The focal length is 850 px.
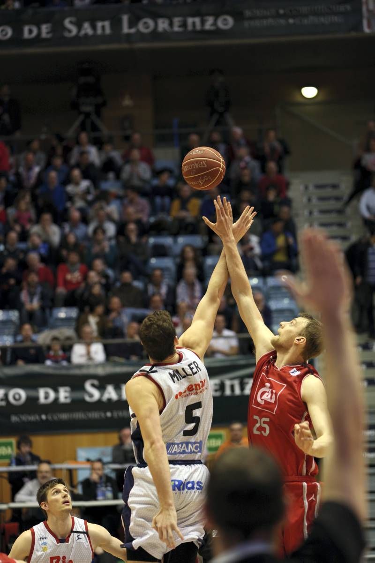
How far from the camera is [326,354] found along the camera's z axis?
204 cm

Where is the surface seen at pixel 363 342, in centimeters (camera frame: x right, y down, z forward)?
(295, 103, 1423)

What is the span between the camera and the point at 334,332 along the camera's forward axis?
79.2 inches

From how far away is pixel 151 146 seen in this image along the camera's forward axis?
69.2 feet

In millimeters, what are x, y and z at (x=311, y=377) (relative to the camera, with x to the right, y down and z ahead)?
(756, 586, 5176)

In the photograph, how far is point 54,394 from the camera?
39.4 ft

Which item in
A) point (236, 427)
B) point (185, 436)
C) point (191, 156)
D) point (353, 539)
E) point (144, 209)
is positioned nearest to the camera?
point (353, 539)

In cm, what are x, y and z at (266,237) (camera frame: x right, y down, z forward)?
(146, -81, 1554)

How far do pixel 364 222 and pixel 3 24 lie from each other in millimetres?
8805

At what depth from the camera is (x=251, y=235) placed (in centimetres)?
1573

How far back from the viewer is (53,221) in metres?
16.7

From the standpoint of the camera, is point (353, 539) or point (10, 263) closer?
point (353, 539)

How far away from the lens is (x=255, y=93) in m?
22.2

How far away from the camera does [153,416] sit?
473 centimetres

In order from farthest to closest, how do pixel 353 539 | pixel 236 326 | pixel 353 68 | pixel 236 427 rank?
pixel 353 68 > pixel 236 326 > pixel 236 427 > pixel 353 539

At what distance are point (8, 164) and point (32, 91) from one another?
435 cm

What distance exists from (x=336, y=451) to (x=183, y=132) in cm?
1894

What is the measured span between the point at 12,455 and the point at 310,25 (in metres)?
11.2

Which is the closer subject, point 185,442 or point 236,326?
point 185,442

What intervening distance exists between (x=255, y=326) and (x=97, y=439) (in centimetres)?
697

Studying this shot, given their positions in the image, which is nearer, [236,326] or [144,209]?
[236,326]

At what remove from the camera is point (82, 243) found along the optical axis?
614 inches

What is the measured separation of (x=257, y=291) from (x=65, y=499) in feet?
25.3
